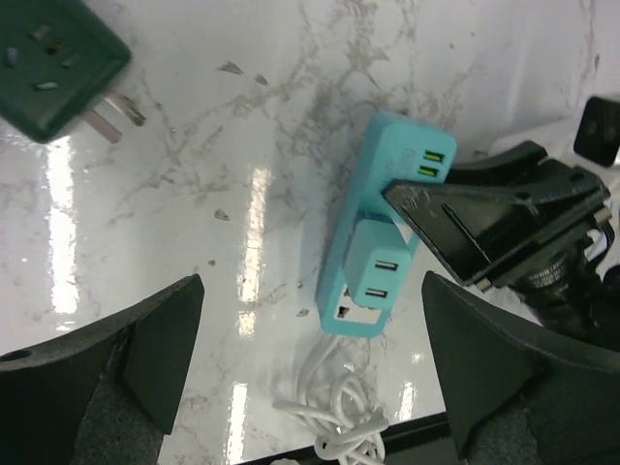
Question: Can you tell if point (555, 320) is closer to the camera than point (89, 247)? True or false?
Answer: false

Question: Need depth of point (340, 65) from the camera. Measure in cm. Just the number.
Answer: 25.8

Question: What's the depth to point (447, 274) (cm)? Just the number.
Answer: 35.8

